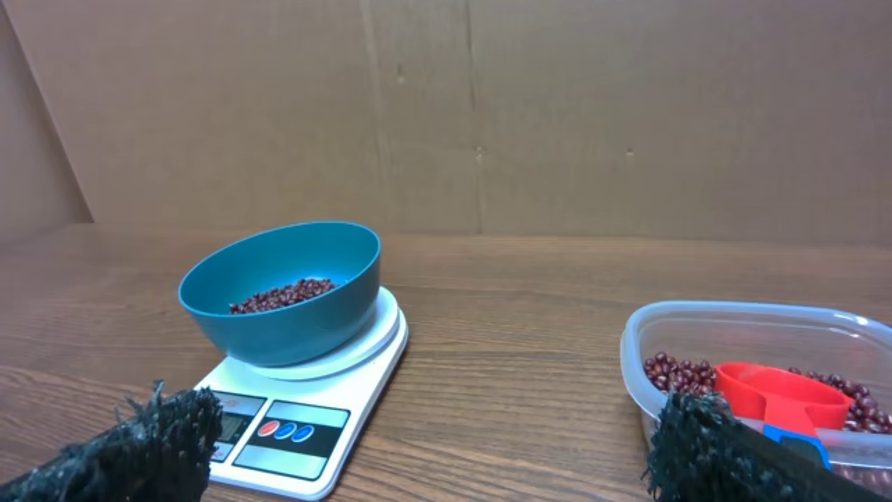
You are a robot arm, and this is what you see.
The axial distance from the jaws to the blue bowl seen at x=324, y=250 is 13.9 inches.
From the hand's current position, the scale seen at x=298, y=406 is to the left.
The separation between the fingertips and the scoop seen at x=775, y=396 measures 9.4 inches.
To be in line with the blue bowl seen at x=324, y=250, the fingertips should slide 4.9 inches left.
